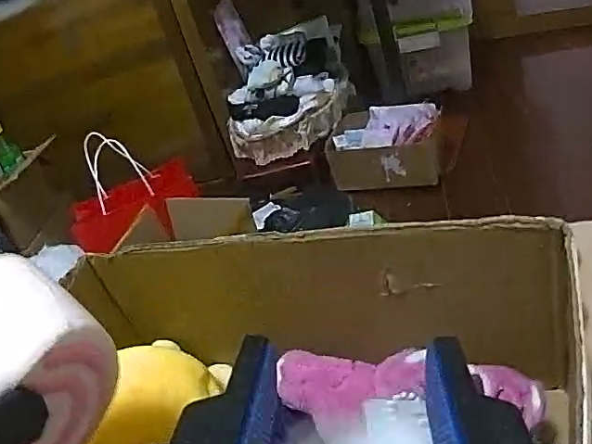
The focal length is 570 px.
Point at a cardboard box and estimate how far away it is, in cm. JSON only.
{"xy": [390, 167], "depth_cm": 119.5}
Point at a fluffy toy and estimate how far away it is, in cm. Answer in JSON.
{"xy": [163, 380], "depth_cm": 25.8}
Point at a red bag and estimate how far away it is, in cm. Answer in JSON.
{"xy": [101, 217], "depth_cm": 87.4}
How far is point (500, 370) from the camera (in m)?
0.217
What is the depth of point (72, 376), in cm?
16.0
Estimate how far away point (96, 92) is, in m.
1.377
